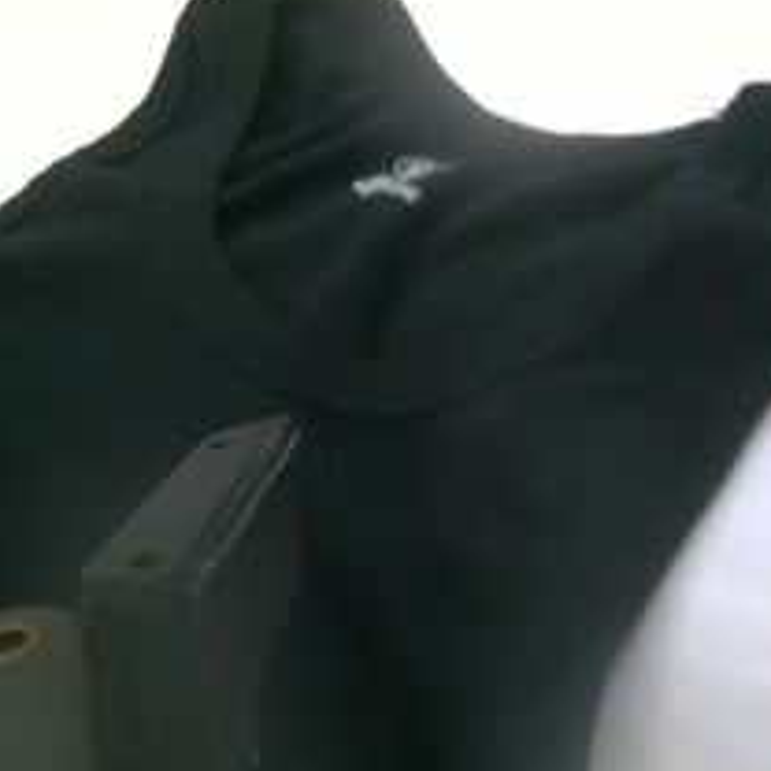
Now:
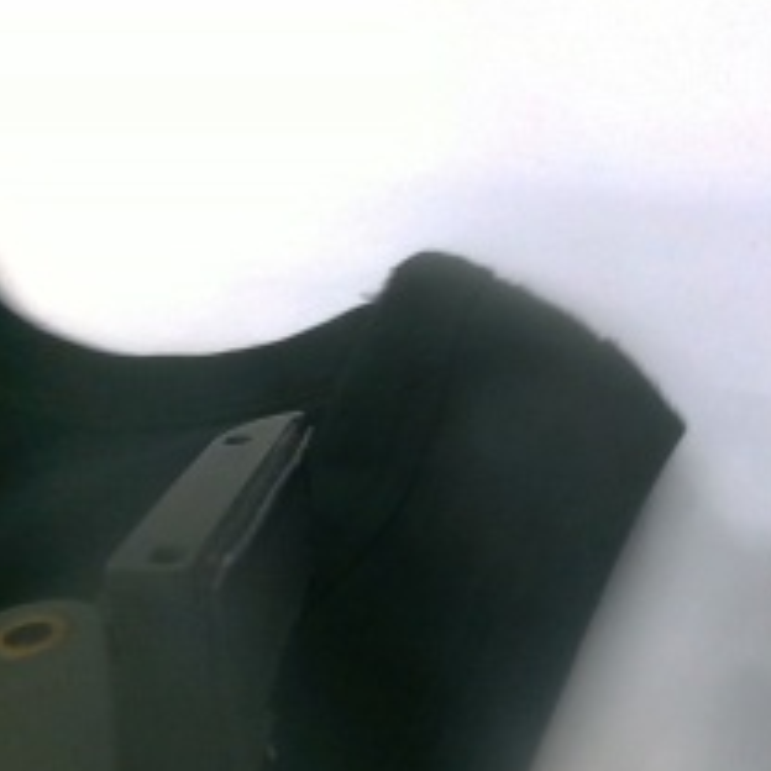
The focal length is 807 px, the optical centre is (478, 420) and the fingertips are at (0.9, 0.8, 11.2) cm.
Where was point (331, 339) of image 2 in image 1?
[683, 144]
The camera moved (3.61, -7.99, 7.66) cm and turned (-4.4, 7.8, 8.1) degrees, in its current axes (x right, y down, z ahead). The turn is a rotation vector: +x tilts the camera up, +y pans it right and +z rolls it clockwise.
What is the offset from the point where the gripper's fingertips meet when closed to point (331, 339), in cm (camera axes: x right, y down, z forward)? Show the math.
Match in image 1: (683, 144)
Lens distortion: small
With the camera's turn undone = (683, 144) rotated by (4.4, -7.8, -8.1) degrees = (529, 61)
Parallax in y = 61 - 339 = -278 px
Pixels from centre = 61 - 420 = -359 px
Depth = (focal length * move down - pixels from centre * move ahead) / parallax = (807 * (-7.99) - (-359) * 7.66) / (-278) = (-6447.93 - (-2749.94)) / (-278) = -3697.99 / (-278) = 13.3 cm
Right of the camera = (x - centre x) * depth / focal length = (331 - 478) * 13.3 / 807 = -2.4 cm
Down from the camera = (y - centre y) * depth / focal length = (339 - 420) * 13.3 / 807 = -1.3 cm
Offset = (right, down, depth) - fingertips = (-2.4, -1.3, 13.3) - (0.9, 0.8, 11.2) = (-3.3, -2.1, 2.1) cm
Between the fingers? no
